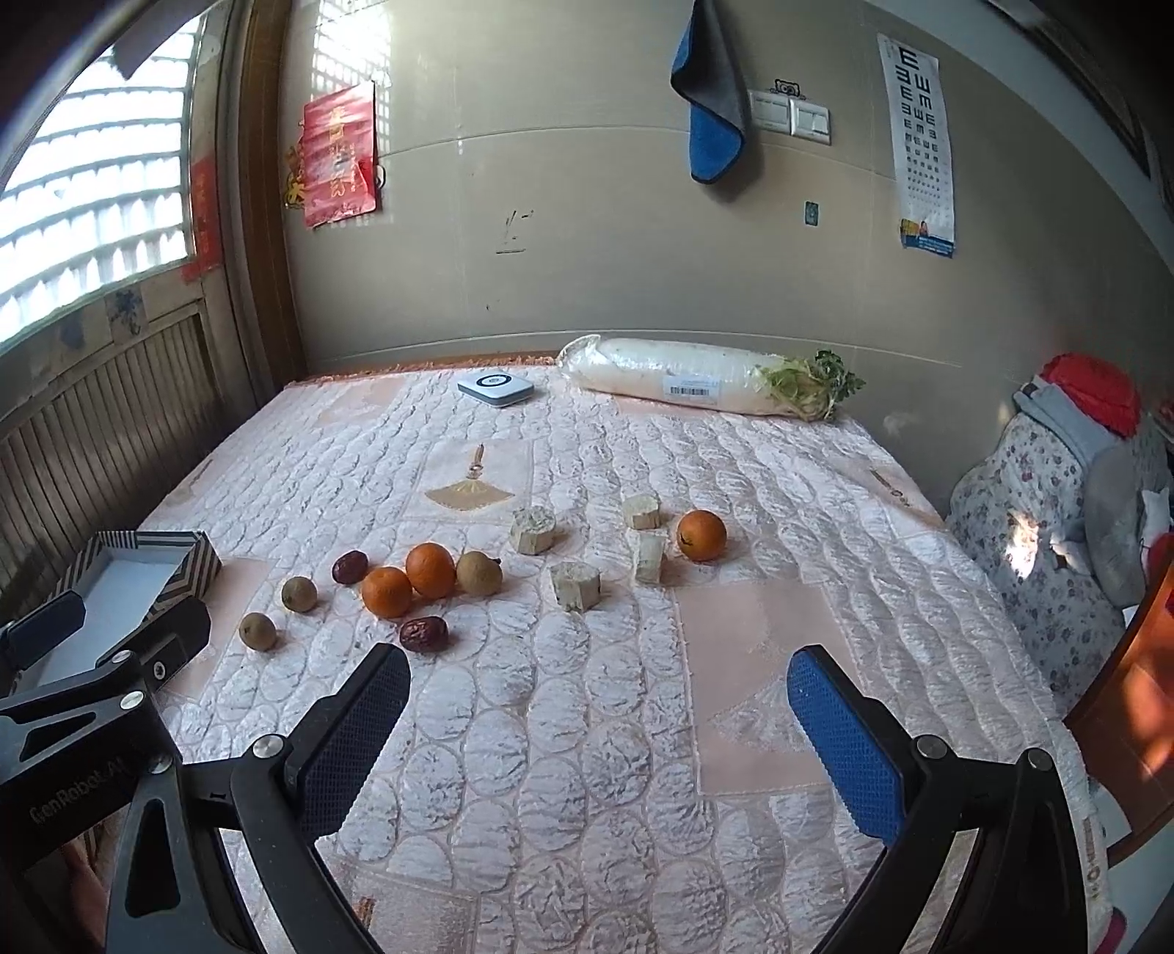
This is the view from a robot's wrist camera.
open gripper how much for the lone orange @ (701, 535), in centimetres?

About 3.4 centimetres, judging by the image.

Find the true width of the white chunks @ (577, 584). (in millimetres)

It measures about 27 millimetres.

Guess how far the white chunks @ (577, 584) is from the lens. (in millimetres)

Roughly 253 millimetres from the viewpoint.

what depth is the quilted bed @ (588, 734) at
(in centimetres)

About 19.8 centimetres from the camera.

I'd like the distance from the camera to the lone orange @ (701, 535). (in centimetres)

Its depth is about 27.8 centimetres.

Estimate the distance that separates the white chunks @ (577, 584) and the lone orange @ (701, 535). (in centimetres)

8.6 centimetres

